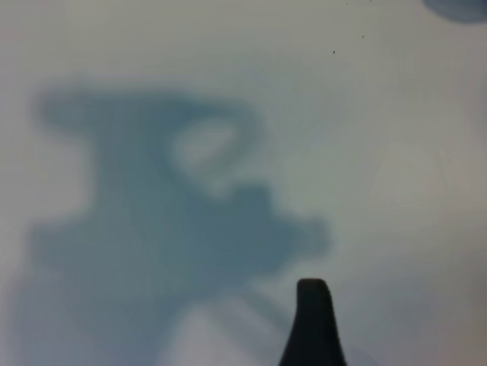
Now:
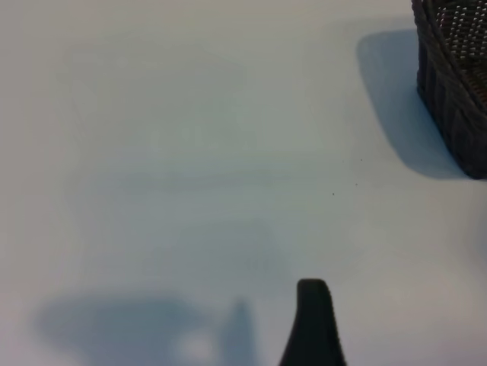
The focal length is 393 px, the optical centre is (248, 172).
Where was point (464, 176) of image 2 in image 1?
out of view
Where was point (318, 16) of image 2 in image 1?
out of view
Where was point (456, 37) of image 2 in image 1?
out of view
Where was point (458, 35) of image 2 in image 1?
out of view
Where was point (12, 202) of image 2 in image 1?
out of view
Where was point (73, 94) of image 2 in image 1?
out of view
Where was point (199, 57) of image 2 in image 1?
out of view
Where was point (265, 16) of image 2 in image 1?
out of view
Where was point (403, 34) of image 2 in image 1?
out of view
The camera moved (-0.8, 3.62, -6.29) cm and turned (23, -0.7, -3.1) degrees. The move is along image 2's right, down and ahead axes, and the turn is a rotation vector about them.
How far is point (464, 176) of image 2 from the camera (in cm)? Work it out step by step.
In image 1: out of view, so can't triangulate
Estimated depth: about 31.7 cm
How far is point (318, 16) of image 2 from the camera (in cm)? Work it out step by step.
In image 1: out of view, so can't triangulate
Estimated depth: about 41.1 cm
